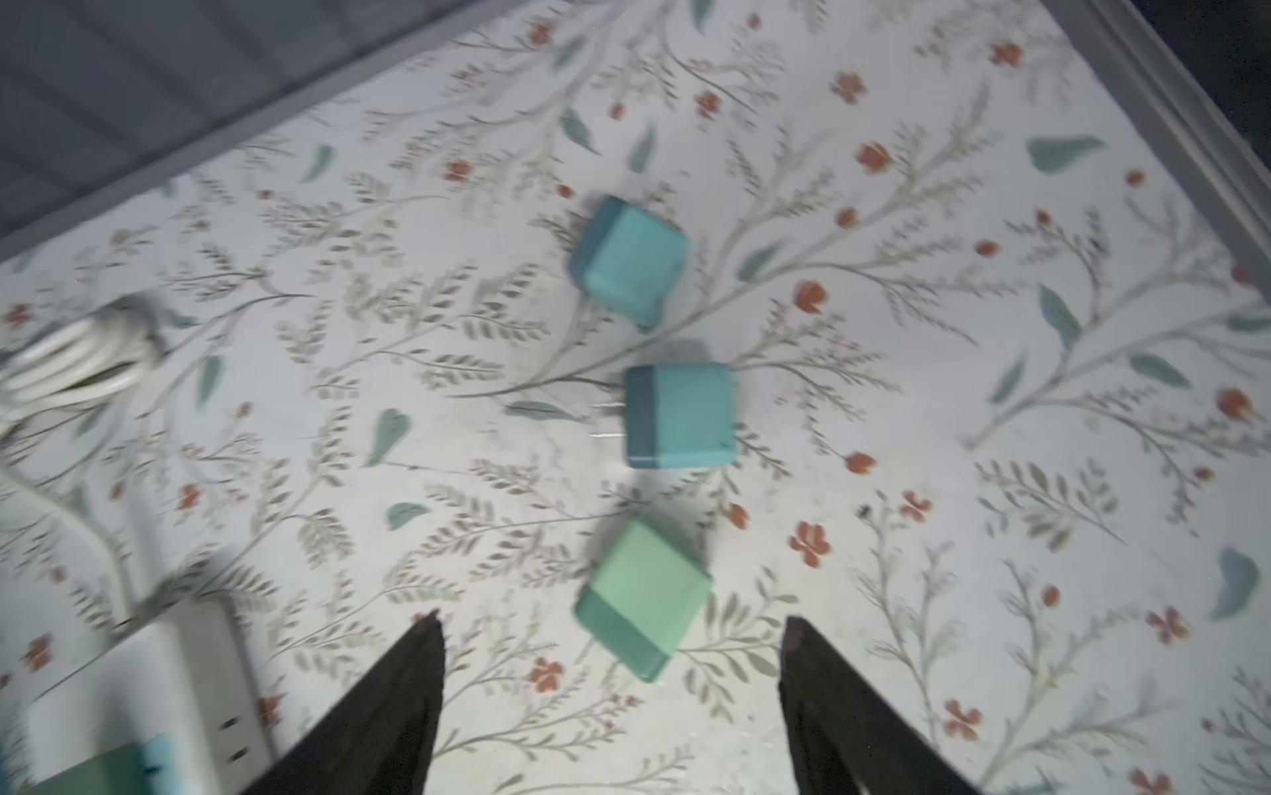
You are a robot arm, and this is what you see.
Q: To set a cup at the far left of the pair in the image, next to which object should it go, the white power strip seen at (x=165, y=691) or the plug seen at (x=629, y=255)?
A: the white power strip
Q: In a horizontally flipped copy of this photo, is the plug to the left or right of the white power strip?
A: left
